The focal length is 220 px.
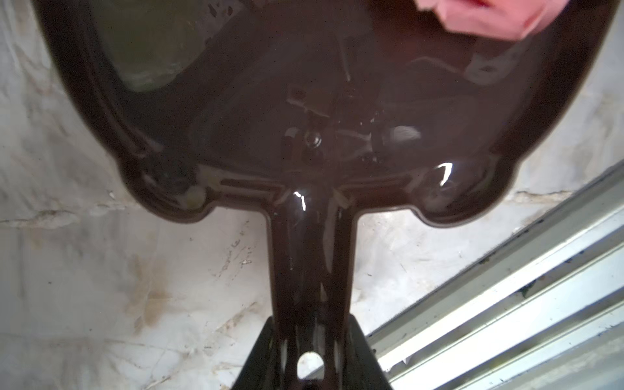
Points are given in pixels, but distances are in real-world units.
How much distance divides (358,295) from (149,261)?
4.90 inches

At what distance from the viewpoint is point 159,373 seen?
0.157 meters

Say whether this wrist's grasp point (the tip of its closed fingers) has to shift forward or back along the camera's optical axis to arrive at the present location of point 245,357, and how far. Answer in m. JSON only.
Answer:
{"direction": "forward", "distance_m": 0.051}

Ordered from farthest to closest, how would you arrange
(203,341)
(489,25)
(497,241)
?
(203,341), (497,241), (489,25)

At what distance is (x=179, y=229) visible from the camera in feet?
0.403

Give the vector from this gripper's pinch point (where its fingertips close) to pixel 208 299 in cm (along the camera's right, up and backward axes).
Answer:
(-6.0, -0.2, -4.0)

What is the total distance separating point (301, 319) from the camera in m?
0.074

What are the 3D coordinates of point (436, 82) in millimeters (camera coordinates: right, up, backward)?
(42, 38, -72)

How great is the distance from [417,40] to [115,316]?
0.705ft

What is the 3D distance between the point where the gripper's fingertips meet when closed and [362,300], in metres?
0.044

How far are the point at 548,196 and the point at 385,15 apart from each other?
106 millimetres

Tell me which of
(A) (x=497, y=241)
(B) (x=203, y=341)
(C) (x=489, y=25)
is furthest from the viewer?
(B) (x=203, y=341)

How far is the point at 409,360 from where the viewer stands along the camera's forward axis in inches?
5.33

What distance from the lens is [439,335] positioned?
0.127 metres

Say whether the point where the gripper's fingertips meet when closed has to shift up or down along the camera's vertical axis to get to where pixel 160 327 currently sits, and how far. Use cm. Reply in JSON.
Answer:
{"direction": "down", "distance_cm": 2.4}

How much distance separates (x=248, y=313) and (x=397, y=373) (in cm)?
10.0

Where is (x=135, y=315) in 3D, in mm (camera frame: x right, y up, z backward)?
(-114, -67, -143)

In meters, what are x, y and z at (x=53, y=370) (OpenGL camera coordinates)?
(-0.197, -0.117, -0.167)

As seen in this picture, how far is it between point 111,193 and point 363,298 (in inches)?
5.92

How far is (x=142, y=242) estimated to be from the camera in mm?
128

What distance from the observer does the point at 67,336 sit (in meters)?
0.155

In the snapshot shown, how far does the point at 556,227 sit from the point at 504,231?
2.5 cm

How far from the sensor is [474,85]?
72 mm

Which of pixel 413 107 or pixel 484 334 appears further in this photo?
pixel 484 334

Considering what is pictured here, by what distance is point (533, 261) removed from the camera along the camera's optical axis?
11.1 cm

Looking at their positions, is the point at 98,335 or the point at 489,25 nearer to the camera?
the point at 489,25

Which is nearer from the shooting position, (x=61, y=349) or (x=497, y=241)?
(x=497, y=241)
